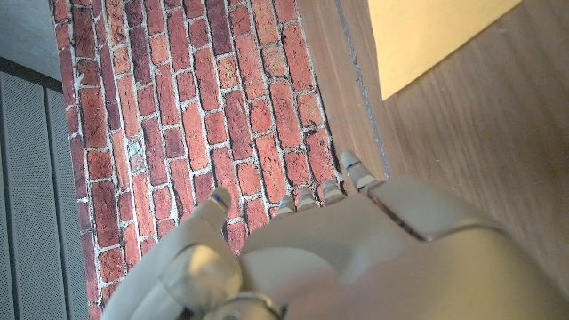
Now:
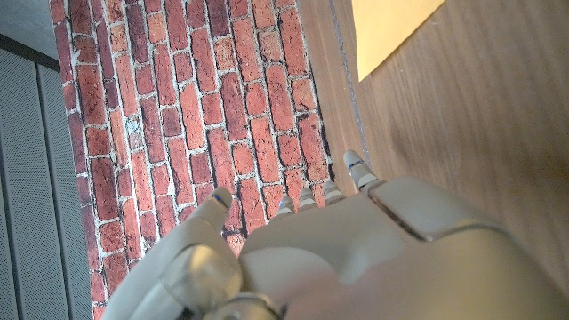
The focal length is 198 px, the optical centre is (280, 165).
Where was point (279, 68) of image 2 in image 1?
[284, 83]
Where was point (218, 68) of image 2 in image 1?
[221, 87]
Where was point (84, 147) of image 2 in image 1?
[84, 171]
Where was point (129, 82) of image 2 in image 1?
[131, 103]
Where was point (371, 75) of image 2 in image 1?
[397, 94]
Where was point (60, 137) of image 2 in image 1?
[64, 158]
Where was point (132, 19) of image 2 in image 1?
[134, 41]
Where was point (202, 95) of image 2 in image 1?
[205, 114]
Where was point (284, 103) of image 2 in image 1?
[291, 119]
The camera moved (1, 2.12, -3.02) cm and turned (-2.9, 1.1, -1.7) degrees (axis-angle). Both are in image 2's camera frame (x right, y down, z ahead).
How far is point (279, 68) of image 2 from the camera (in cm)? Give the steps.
Same point in image 1: (284, 83)
Lens distortion: small, but non-square pixels can throw off triangulation
Depth ≈ 58.8 cm
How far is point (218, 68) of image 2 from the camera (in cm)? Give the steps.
Same point in image 1: (221, 87)
Lens distortion: small, but non-square pixels can throw off triangulation
Depth ≈ 60.5 cm
